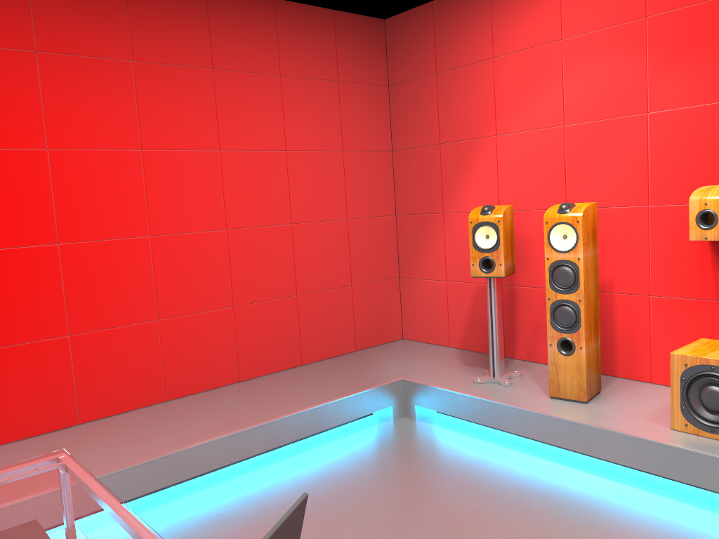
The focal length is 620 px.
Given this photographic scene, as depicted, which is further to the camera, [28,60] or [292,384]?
[292,384]

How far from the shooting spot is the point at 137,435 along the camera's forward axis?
321cm

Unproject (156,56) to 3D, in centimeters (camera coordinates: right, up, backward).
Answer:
(-118, 124, -363)

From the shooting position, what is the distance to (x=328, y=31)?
4431 mm

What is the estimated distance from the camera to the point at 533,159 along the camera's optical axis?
3.92 metres

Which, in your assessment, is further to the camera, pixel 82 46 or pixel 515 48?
pixel 515 48

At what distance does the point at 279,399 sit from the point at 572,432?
1.63 m

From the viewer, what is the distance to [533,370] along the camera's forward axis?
391cm

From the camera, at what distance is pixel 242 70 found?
3996 millimetres

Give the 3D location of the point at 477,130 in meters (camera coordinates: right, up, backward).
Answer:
(0.80, 0.95, -4.23)

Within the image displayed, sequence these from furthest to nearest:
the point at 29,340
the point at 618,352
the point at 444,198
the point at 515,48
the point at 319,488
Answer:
the point at 444,198, the point at 515,48, the point at 618,352, the point at 29,340, the point at 319,488

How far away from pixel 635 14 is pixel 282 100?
2.19 m

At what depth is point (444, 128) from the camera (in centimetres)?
444

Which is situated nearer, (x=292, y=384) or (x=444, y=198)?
(x=292, y=384)

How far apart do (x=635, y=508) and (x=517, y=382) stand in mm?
1115

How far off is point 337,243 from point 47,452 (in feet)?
7.57

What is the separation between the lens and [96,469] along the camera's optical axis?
9.19ft

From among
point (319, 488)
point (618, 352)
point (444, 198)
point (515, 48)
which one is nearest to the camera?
point (319, 488)

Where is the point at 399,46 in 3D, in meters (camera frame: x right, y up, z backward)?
(0.30, 1.68, -4.69)

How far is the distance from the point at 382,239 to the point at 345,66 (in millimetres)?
1317

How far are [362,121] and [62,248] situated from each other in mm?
2317

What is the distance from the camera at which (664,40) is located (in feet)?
10.7

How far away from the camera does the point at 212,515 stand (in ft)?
9.28
